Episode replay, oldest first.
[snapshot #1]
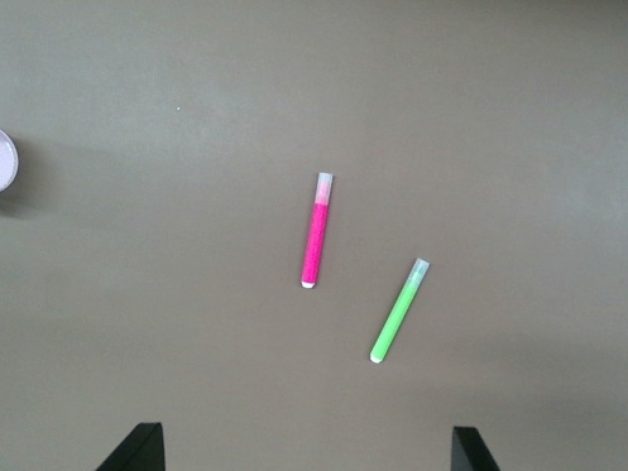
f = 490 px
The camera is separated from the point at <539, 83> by 20.9 in.
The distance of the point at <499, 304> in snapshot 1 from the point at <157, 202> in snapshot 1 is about 16.3 in.
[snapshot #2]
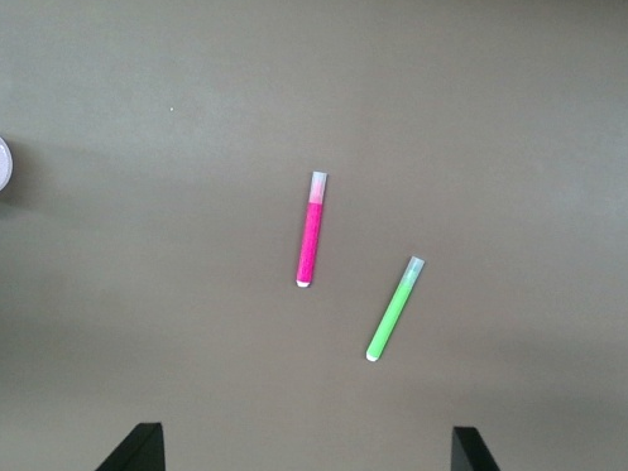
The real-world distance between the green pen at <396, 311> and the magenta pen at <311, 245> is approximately 4.8 in.
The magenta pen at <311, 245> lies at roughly 22.1 in from the camera.
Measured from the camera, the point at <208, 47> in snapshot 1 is 22.2 in away.
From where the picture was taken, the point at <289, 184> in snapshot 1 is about 22.3 in away.
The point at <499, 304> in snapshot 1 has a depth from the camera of 21.7 in.
